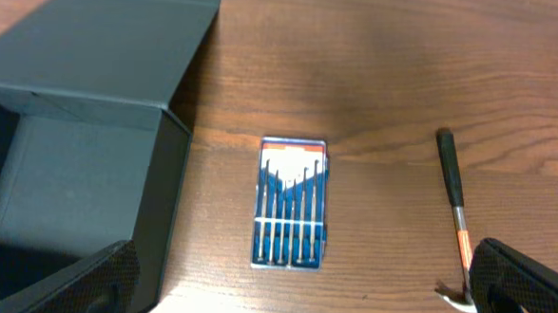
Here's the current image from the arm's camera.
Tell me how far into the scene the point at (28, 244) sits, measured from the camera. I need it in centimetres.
It's about 31.7 cm away.

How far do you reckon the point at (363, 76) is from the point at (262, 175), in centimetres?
~16.6 cm

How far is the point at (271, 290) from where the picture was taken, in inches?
Its depth is about 12.1 in.

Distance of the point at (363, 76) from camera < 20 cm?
No

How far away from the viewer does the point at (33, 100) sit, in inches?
About 11.5 in from the camera.

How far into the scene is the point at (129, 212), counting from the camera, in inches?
I'd estimate 12.7 in.

